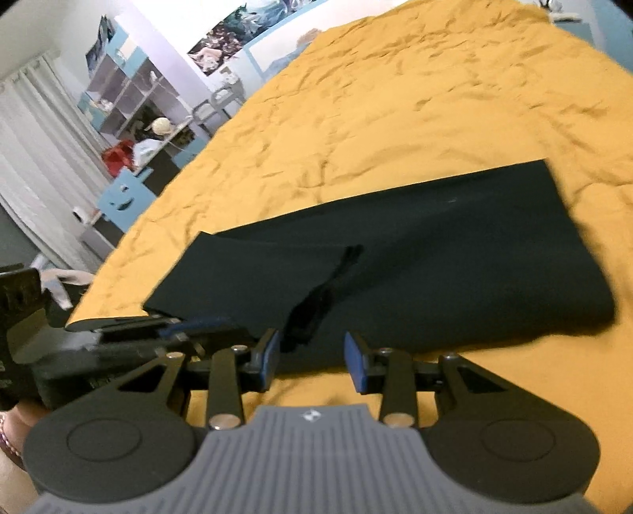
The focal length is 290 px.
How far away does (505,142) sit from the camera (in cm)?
26.0

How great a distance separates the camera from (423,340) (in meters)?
0.169

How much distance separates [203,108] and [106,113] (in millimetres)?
1156

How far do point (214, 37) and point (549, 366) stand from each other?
2.330m

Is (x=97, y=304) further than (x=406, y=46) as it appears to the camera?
No

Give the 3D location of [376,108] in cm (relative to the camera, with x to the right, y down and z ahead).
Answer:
(13.2, -32.1, 53.8)

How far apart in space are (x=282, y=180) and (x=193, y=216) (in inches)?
11.41

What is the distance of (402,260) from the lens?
0.226 metres

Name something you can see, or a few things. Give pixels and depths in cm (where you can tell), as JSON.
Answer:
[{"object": "white curtain", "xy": [36, 158]}, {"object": "crinkly yellow cover", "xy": [396, 99], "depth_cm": 52.0}]

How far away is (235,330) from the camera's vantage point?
201 millimetres

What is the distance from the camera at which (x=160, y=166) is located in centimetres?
207.2

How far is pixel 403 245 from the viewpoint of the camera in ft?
0.766

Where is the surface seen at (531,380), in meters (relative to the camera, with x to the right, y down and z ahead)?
(0.110, 0.059, 0.109)

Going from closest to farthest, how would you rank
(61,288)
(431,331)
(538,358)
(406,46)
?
(538,358) < (431,331) < (406,46) < (61,288)

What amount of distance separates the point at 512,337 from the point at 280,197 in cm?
40.7

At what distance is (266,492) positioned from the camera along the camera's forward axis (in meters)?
0.038

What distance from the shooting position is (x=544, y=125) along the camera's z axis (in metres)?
0.237

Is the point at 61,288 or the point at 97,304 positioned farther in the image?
the point at 61,288
